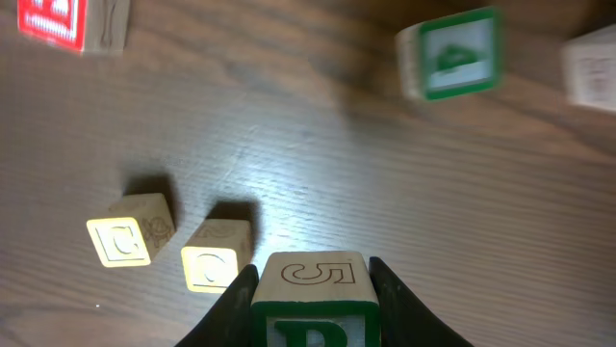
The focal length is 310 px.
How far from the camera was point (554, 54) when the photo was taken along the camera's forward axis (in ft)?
0.470

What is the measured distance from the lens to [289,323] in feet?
0.233

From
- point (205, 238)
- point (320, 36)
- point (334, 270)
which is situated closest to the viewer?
point (334, 270)

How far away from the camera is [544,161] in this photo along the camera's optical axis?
161 millimetres

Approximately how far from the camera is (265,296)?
0.240ft

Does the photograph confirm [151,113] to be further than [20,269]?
No

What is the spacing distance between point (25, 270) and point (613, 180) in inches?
14.64

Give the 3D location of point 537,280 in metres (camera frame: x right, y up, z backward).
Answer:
(0.140, -0.065, -0.186)

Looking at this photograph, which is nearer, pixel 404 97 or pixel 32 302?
pixel 404 97

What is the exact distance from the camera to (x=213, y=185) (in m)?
0.184

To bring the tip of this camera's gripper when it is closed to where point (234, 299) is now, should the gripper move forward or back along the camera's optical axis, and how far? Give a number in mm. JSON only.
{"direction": "back", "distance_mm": 24}

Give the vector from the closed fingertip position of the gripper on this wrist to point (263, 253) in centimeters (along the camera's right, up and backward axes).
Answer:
(-2.6, -1.6, -10.3)

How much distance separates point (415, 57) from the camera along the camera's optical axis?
0.124 m

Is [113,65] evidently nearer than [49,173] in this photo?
Yes

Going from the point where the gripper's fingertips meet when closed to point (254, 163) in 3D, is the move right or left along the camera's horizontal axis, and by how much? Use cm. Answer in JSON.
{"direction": "left", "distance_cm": 2.8}

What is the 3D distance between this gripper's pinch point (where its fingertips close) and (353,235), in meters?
0.097

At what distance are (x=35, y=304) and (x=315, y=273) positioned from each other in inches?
10.43

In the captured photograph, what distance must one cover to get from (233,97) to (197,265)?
91 millimetres

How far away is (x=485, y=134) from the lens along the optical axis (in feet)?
0.522

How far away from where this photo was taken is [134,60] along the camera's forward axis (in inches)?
6.39

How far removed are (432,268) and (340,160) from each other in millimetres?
89

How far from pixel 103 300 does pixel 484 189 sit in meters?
0.264

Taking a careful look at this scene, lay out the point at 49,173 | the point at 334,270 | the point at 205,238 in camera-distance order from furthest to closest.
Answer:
the point at 49,173 > the point at 205,238 > the point at 334,270

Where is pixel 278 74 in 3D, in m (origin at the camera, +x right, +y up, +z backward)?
(-0.013, 0.049, -0.158)

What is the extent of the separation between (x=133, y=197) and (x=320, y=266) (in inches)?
5.83

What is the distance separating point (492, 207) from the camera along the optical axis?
0.172m

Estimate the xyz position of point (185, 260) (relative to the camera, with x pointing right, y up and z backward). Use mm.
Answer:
(-64, -48, -167)
